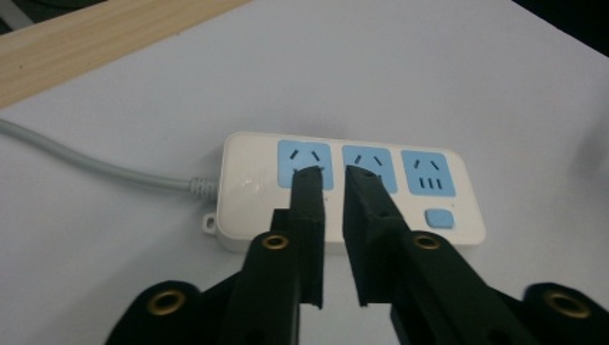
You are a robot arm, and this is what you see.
more distant: the spot at pixel (494, 135) or the small switch at (438, 219) = The spot at pixel (494, 135)
greater camera distance (the spot at pixel (253, 79), the spot at pixel (371, 247)) = The spot at pixel (253, 79)
direct distance the spot at pixel (494, 135)–the small switch at (438, 219) = 143 millimeters
z offset the spot at pixel (273, 56) from the spot at pixel (151, 239) = 94 millimeters
